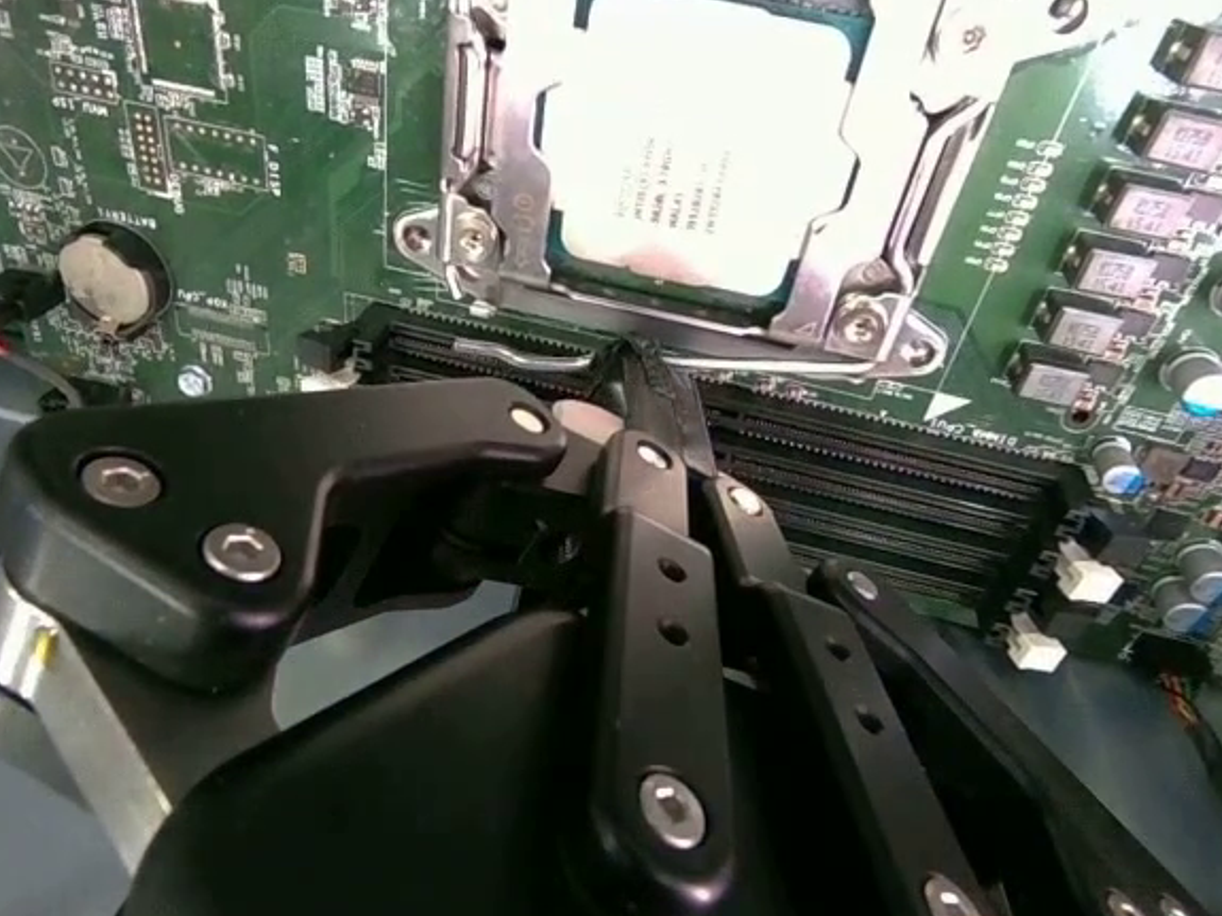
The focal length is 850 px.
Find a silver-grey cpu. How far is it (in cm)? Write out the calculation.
Location: (700, 151)
Opposite edges: (545, 104), (848, 174)
Apparent size = √((848 - 545)² + (174 - 104)²) = 311 px
Real size ≈ 4.9 cm
Depth = focal length · real size / apparent size = 850 · 4.9 / 311 = 13.4 cm
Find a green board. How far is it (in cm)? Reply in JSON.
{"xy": [228, 139], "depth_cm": 15.7}
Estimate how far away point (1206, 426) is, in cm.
14.9
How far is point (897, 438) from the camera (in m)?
0.163
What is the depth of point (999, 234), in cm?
13.8
